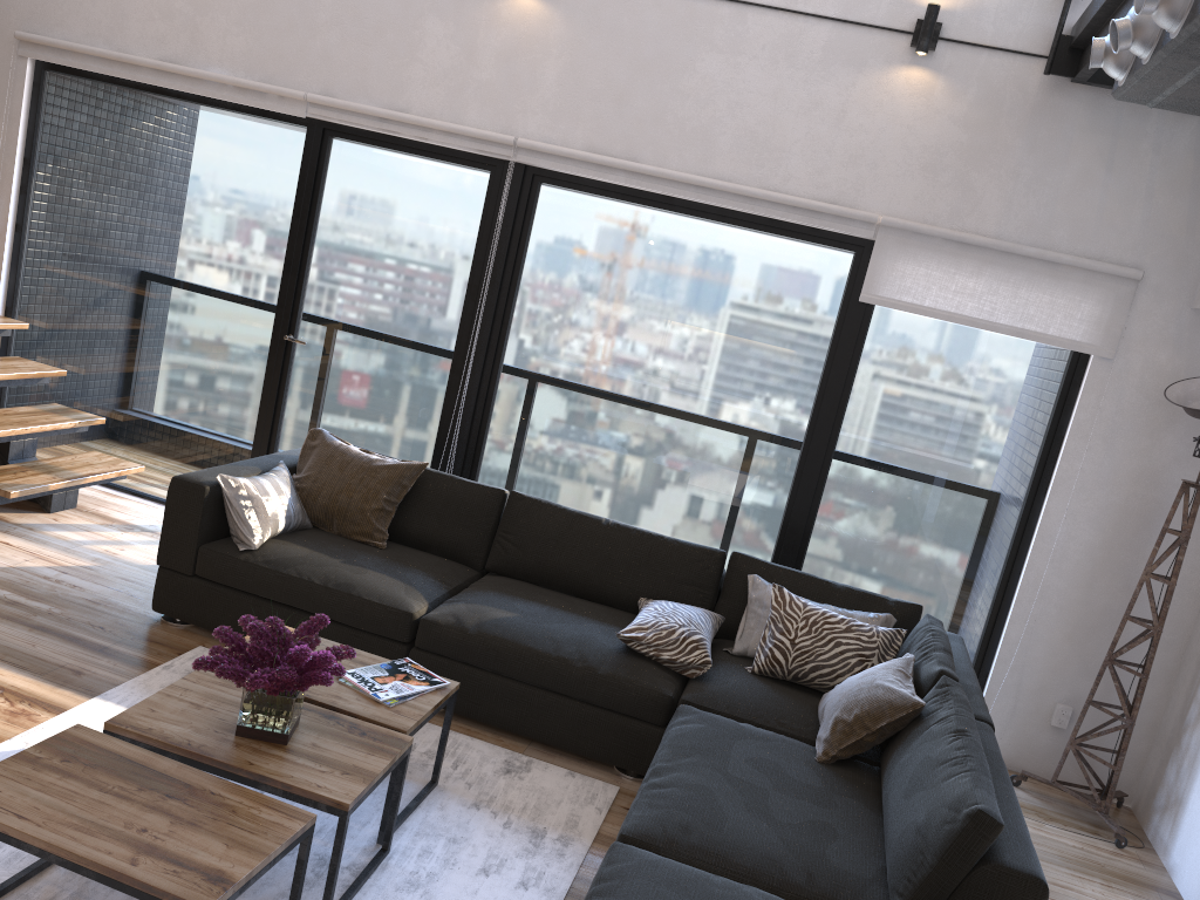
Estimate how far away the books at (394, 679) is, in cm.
310.1
